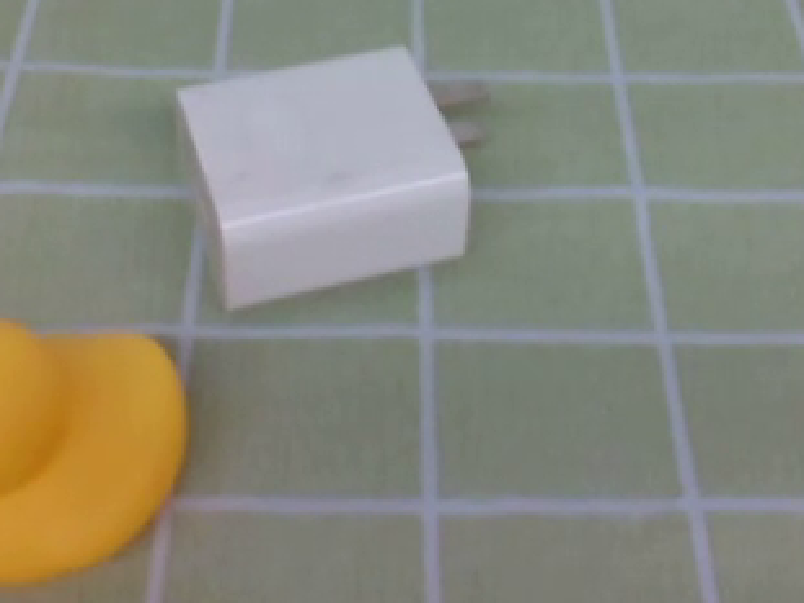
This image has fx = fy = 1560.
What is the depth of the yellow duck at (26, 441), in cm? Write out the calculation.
True span ~ 4.4 cm
Endpoints: (12, 584), (37, 334)
Span in pixels = sqrt((37 - 12)**2 + (584 - 334)**2) = 251 px
Distance from the camera = focal length * true span / span in pixels = 1560 * 4.4 / 251 = 27.3 cm
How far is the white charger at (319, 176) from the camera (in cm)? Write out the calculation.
True span ~ 5.7 cm
Endpoints: (198, 201), (459, 148)
Span in pixels = sqrt((459 - 198)**2 + (201 - 148)**2) = 266 px
Distance from the camera = focal length * true span / span in pixels = 1560 * 5.7 / 266 = 33.4 cm
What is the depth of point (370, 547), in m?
0.30
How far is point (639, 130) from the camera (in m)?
0.39
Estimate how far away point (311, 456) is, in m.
0.31
